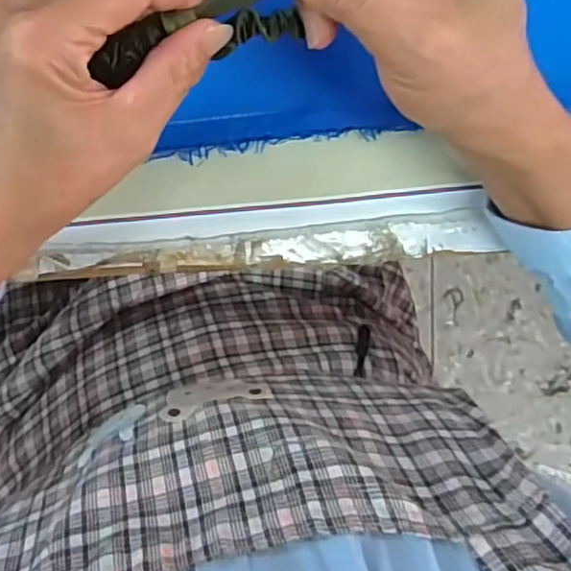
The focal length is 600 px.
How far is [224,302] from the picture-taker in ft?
1.378

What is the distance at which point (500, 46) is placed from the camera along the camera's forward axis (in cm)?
21.8

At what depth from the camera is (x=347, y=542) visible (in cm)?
25.3

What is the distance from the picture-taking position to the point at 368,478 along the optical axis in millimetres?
262

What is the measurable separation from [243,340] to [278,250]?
83mm

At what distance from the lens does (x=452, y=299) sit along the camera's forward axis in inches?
47.91

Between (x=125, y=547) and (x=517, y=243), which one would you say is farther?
(x=517, y=243)

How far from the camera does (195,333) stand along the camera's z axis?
0.398 m

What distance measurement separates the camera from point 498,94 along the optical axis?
230mm

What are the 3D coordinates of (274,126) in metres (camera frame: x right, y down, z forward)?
(-0.006, -0.085, 0.314)

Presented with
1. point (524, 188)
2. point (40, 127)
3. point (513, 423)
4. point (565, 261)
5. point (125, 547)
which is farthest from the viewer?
point (513, 423)

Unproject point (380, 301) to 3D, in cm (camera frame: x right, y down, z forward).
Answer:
(6.4, 0.6, 48.4)

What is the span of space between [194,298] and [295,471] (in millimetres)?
179

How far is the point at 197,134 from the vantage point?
0.305 meters

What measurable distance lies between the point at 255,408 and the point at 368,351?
14.6cm

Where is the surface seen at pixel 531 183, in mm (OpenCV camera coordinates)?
(100, -47, 280)

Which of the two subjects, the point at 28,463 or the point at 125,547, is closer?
the point at 125,547

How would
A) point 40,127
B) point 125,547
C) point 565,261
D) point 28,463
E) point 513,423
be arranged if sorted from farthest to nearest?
point 513,423 → point 28,463 → point 565,261 → point 125,547 → point 40,127

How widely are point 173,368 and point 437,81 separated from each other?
0.241 m

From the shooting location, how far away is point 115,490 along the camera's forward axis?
10.46 inches

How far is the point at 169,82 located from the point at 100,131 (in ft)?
0.109

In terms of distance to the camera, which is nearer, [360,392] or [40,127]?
[40,127]
